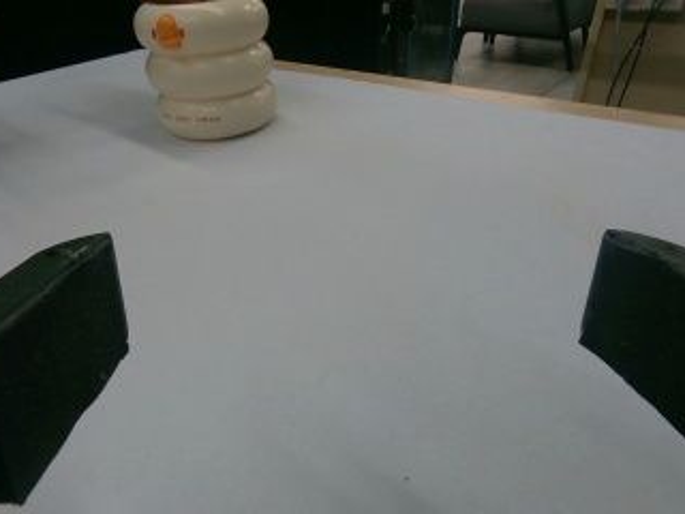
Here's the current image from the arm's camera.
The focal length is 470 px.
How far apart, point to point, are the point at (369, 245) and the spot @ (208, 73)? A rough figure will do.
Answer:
about 20 centimeters
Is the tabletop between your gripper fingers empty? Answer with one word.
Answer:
Yes
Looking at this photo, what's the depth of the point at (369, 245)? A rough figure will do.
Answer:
about 25 centimeters
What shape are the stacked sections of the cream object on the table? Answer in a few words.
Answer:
Rounded rings
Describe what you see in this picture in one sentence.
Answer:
Two dark gripper fingers are open over a pale tabletop, with a cream ringed container bearing an orange beak-like detail near the back left and part of a grey chair in the background.
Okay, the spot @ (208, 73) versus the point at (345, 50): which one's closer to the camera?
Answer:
the spot @ (208, 73)
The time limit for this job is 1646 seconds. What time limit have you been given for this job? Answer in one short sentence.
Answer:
The time limit is 1646 seconds.
